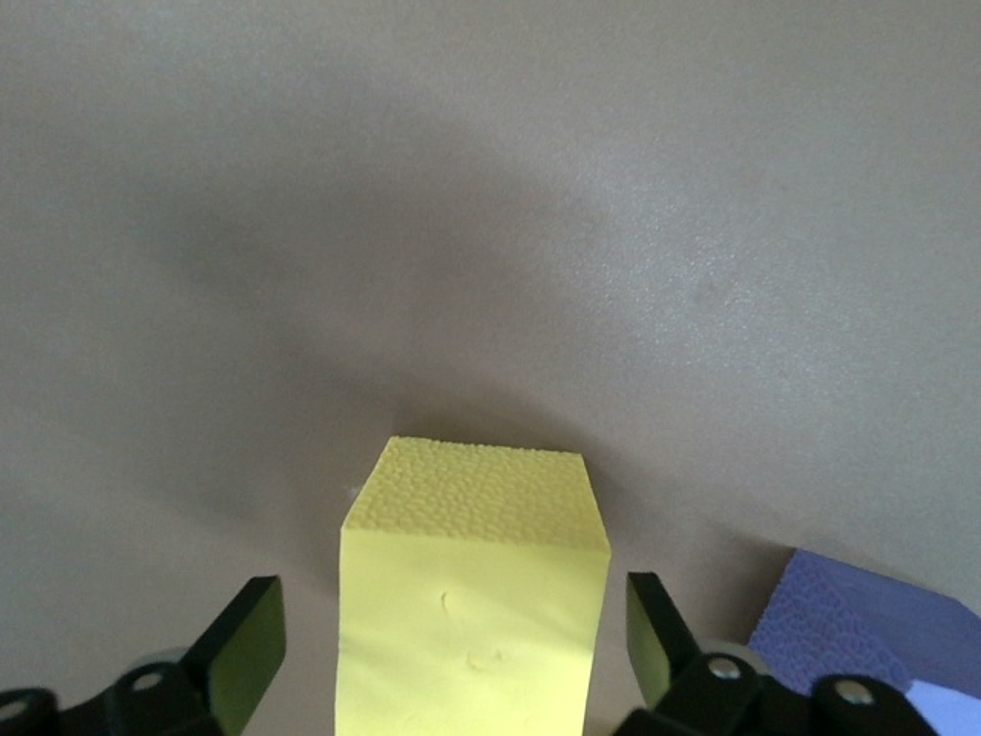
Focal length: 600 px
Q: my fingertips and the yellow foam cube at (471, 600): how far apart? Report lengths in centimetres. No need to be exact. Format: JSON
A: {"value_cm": 3}
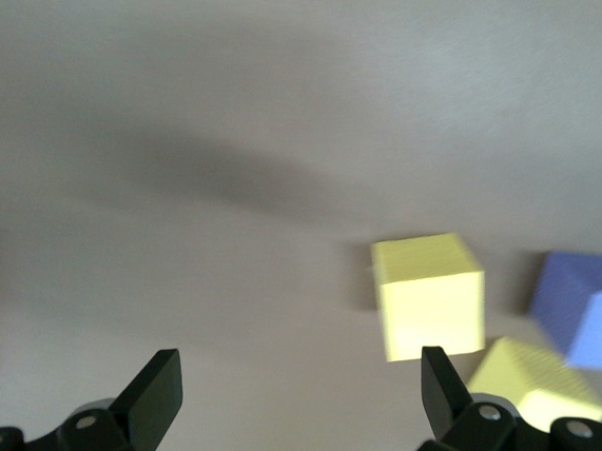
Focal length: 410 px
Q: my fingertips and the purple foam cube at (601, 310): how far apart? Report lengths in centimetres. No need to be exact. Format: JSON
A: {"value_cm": 22}
